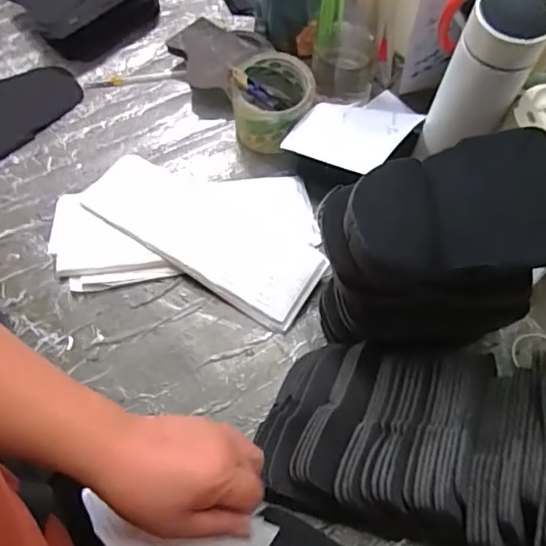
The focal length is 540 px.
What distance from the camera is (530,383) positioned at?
0.458 metres

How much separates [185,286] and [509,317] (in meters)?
0.315

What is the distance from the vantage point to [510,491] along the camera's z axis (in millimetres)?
395

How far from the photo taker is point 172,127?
657 mm

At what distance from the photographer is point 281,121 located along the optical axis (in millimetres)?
601

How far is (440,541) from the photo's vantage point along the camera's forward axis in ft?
1.455

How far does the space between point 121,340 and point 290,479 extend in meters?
0.220

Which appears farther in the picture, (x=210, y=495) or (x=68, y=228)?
(x=68, y=228)

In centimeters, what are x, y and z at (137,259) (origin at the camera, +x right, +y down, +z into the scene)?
(-14.0, -1.3, 56.8)

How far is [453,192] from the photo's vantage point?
15.07 inches

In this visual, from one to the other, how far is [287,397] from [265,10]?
0.473m

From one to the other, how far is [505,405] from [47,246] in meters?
0.479

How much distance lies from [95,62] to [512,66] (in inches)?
19.41

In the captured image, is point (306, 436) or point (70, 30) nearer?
point (306, 436)

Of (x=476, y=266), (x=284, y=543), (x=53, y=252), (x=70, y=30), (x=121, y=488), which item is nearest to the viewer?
(x=121, y=488)

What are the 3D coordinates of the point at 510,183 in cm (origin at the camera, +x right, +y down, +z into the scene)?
(16.5, -6.2, 37.6)

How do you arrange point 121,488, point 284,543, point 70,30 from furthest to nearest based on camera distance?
point 70,30 > point 284,543 > point 121,488

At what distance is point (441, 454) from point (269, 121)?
1.257ft

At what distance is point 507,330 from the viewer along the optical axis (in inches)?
21.95

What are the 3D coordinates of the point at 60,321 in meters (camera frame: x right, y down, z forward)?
(-0.214, 0.049, 0.550)

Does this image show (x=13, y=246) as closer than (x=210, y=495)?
No

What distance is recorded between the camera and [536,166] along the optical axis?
0.374 meters

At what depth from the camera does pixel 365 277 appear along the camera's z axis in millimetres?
409
